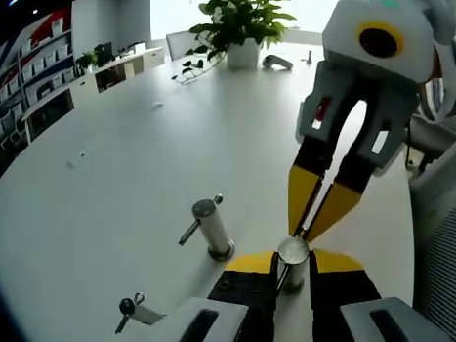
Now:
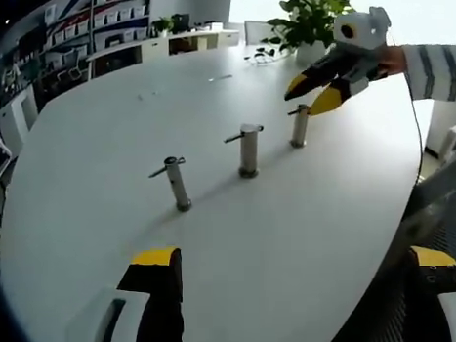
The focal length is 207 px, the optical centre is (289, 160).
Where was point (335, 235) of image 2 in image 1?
hidden
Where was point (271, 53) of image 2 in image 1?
[200, 64]
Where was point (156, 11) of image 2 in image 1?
[79, 46]
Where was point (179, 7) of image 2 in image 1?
[100, 36]
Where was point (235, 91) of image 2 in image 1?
[171, 123]
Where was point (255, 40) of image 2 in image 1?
[180, 54]
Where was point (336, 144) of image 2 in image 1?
hidden
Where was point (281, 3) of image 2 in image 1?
[201, 6]
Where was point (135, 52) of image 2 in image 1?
[66, 96]
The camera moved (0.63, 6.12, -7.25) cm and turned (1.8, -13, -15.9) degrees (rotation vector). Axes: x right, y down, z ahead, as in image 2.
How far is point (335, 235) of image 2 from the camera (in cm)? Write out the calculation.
Match in image 1: hidden, so can't triangulate
Depth by eye: about 20.4 cm
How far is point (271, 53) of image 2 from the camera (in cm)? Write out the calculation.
Match in image 1: (200, 64)
Lens distortion: too large to triangulate
Depth by eye: about 70.3 cm
